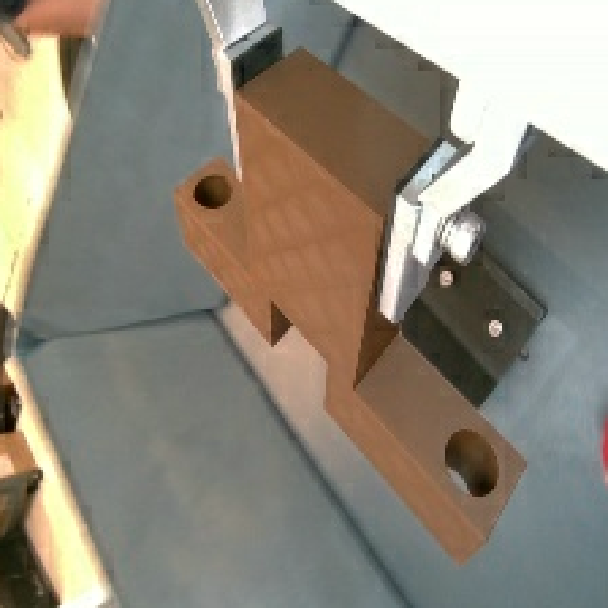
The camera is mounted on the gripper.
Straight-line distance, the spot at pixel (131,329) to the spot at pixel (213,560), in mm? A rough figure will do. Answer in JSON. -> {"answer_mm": 230}
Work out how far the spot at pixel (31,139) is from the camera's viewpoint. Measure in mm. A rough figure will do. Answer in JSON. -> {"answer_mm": 2301}
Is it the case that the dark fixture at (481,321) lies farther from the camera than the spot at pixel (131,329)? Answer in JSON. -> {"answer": false}
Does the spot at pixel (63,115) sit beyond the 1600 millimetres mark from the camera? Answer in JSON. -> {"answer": true}
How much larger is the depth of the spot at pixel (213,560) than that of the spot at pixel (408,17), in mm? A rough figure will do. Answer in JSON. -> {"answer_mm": 327}
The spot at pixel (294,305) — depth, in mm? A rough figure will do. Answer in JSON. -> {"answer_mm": 167}
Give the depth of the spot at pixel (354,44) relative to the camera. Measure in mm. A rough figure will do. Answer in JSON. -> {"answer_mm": 421}
